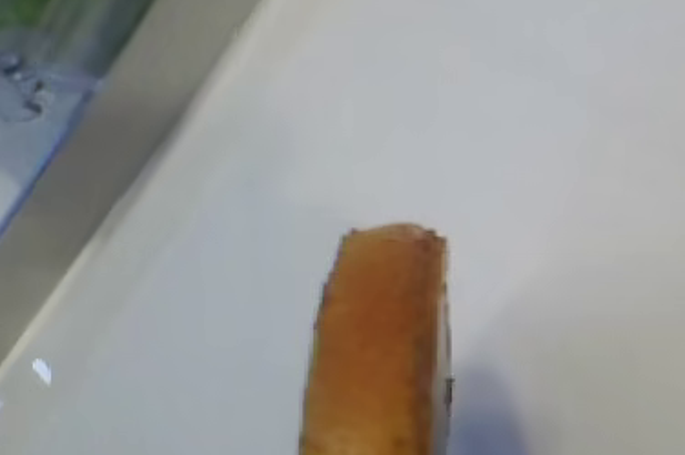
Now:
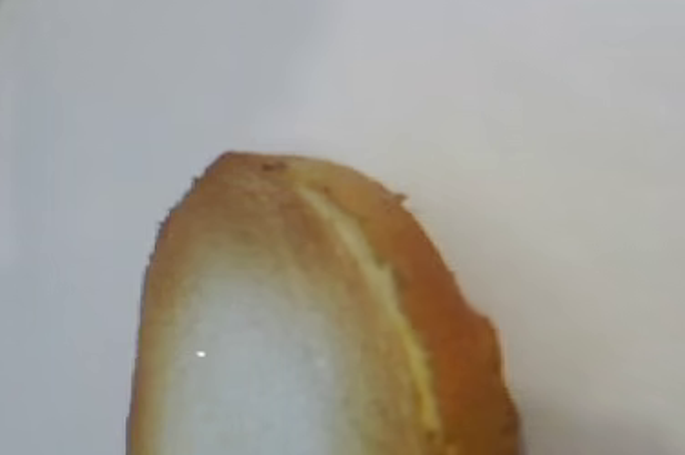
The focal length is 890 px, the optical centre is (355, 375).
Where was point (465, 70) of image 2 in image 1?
[563, 145]
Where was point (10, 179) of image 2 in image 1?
[200, 262]
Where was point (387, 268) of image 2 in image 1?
moved
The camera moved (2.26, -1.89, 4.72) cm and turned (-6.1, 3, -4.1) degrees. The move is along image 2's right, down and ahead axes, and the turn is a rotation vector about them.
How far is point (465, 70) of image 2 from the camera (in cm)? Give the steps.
In image 1: (563, 145)
Lens distortion: small
Corrected for the turn = (563, 145) rotated by (6.1, -3, 4.1) degrees = (540, 58)
Parallax in x = 540 - 465 = 75 px
Pixels from centre = 540 - 355 = 185 px
Depth = (focal length * move right - pixels from centre * move ahead) / parallax = (890 * 2.26 - 185 * 4.72) / 75 = (2011.4 - 873.2) / 75 = 1138.2 / 75 = 15.2 cm
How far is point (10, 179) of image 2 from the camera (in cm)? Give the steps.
In image 1: (200, 262)
Lens distortion: small
Corrected for the turn = (200, 262) rotated by (6.1, -3, 4.1) degrees = (160, 149)
Parallax in x = 160 - 10 = 150 px
Pixels from centre = 160 - 355 = -195 px
Depth = (focal length * move right - pixels from centre * move ahead) / parallax = (890 * 2.26 - (-195) * 4.72) / 150 = (2011.4 - (-920.4)) / 150 = 2931.8 / 150 = 19.5 cm
